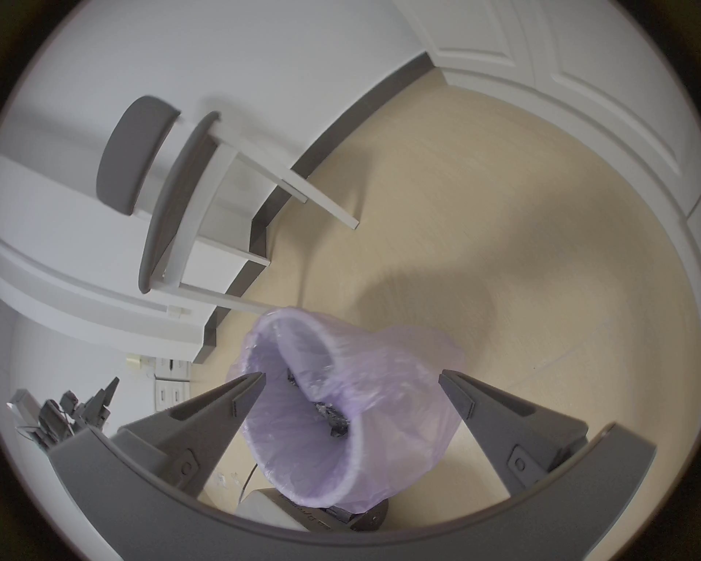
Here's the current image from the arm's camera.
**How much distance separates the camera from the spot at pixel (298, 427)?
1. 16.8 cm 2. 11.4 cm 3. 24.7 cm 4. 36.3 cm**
3.

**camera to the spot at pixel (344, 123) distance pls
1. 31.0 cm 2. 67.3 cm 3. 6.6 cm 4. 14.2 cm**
2.

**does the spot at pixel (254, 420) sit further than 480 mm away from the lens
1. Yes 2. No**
2.

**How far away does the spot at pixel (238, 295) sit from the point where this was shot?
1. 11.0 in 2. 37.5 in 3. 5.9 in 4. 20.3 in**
2.

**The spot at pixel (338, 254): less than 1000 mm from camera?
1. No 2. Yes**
2.

